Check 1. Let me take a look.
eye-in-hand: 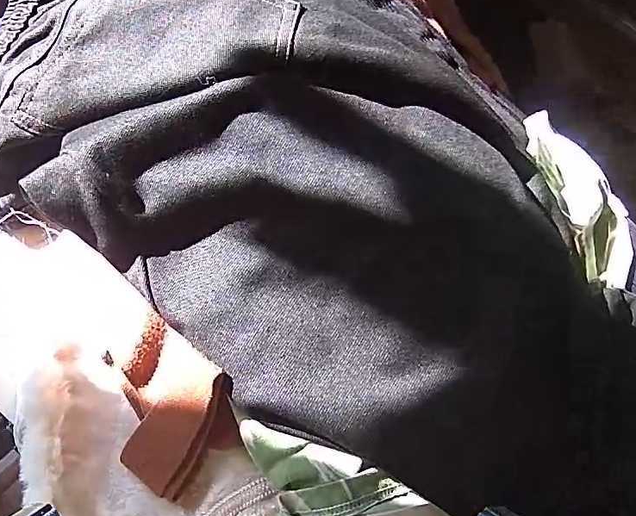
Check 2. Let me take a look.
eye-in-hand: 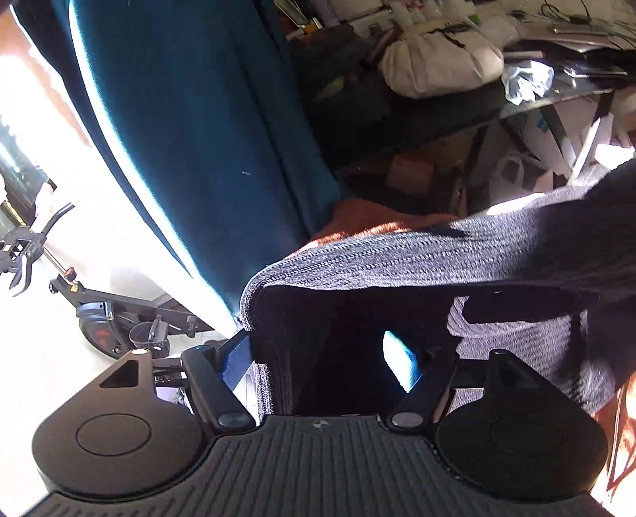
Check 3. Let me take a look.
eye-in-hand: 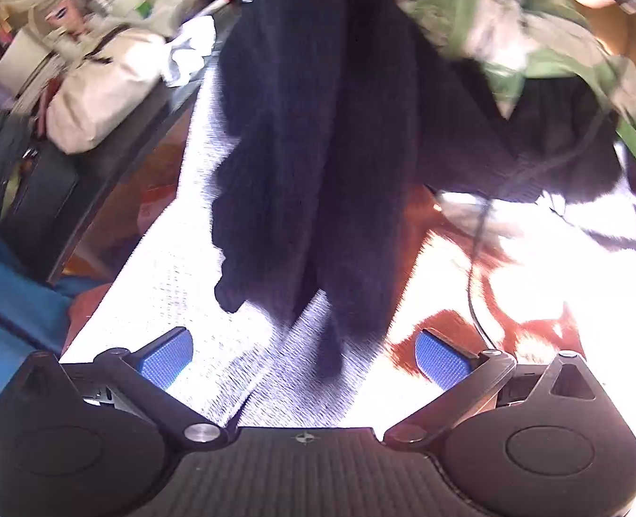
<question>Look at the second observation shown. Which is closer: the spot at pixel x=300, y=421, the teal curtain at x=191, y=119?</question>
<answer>the spot at pixel x=300, y=421</answer>
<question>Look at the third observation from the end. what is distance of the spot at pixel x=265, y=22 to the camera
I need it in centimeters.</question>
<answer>~39.7cm</answer>
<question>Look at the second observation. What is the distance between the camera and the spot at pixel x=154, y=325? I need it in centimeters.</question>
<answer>~79.9cm</answer>
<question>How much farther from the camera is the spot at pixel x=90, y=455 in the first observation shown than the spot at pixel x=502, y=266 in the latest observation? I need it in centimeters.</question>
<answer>13.9cm</answer>
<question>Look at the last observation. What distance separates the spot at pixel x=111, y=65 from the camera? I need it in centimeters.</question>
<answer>~34.3cm</answer>
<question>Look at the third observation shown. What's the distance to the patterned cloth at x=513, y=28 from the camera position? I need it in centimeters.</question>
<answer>~24.0cm</answer>
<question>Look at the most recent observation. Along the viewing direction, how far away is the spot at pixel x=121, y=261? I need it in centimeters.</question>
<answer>~72.2cm</answer>
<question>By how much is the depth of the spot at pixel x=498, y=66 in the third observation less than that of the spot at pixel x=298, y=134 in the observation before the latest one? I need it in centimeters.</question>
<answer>6.8cm</answer>
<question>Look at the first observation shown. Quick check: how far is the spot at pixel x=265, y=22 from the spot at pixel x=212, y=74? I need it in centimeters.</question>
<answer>~5.3cm</answer>
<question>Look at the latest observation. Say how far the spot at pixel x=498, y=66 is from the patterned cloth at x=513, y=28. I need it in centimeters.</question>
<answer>~4.7cm</answer>
